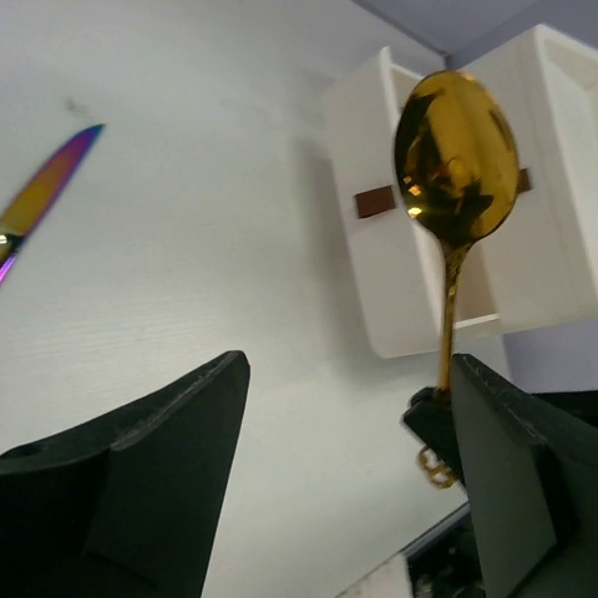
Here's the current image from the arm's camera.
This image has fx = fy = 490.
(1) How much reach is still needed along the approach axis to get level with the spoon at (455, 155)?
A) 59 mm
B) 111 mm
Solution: A) 59 mm
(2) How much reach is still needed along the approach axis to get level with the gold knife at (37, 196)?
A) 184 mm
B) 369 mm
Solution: A) 184 mm
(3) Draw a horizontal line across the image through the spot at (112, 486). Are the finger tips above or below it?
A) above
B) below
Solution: A) above
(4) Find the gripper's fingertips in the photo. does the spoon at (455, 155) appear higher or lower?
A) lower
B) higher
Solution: B) higher
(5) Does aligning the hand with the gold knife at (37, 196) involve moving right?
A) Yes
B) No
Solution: B) No
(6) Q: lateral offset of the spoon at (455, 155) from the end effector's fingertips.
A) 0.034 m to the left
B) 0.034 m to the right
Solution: B) 0.034 m to the right
